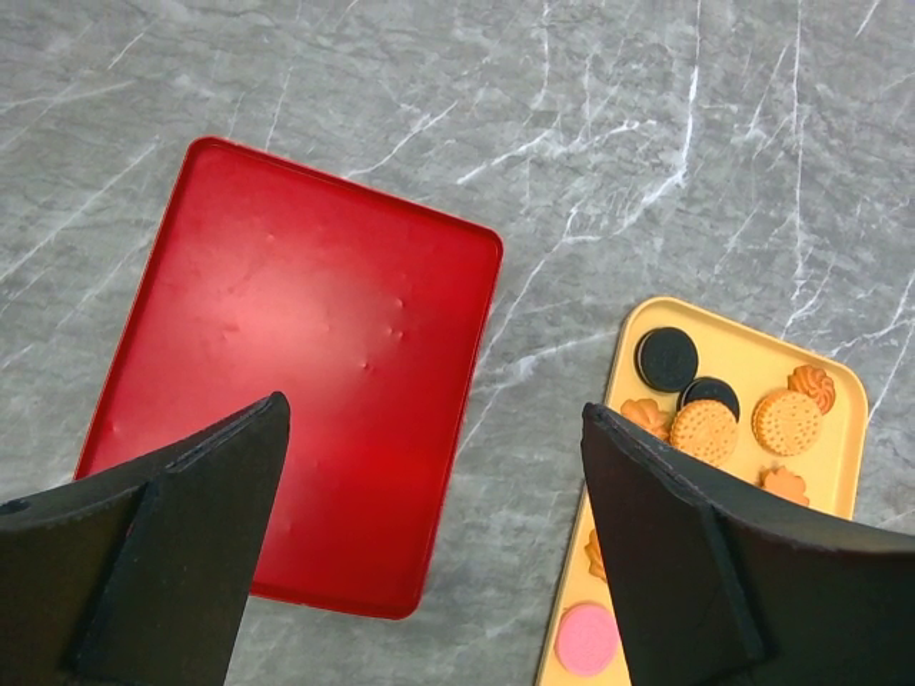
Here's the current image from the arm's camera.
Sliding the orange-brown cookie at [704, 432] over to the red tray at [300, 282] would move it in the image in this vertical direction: up.
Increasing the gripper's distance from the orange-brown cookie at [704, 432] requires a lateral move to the left.
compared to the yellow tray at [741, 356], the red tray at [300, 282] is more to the left in this shot.
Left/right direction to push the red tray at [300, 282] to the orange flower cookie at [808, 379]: right.
